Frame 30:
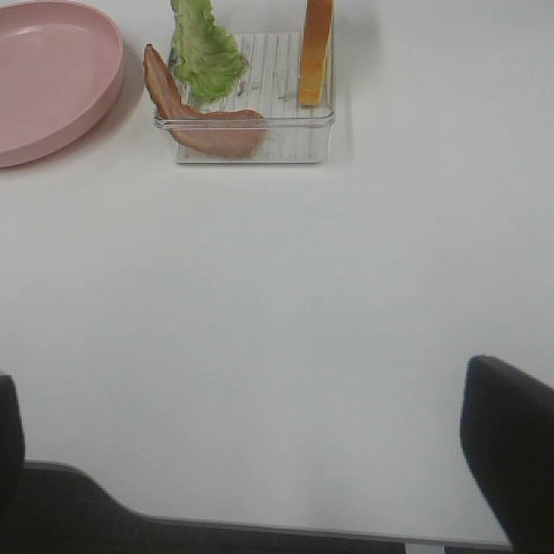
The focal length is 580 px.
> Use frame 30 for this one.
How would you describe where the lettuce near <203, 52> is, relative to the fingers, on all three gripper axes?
15 millimeters left, 59 millimeters up, 399 millimeters forward
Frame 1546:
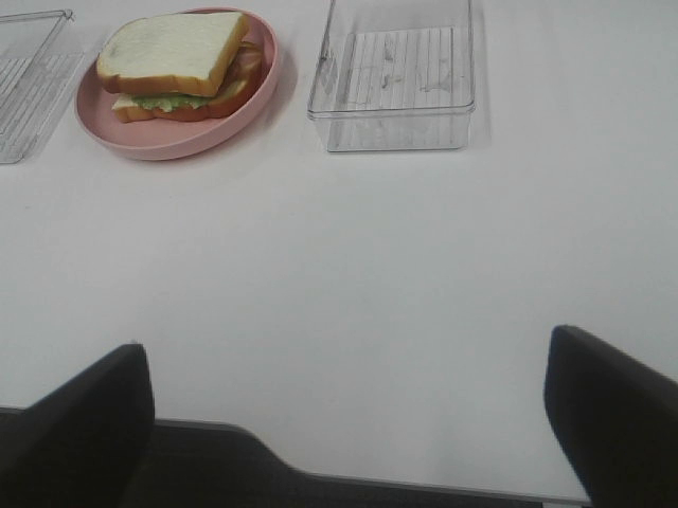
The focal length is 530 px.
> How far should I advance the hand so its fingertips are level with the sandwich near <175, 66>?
411 millimeters
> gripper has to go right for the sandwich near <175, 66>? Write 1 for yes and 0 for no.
0
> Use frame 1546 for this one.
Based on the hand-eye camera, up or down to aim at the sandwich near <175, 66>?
Up
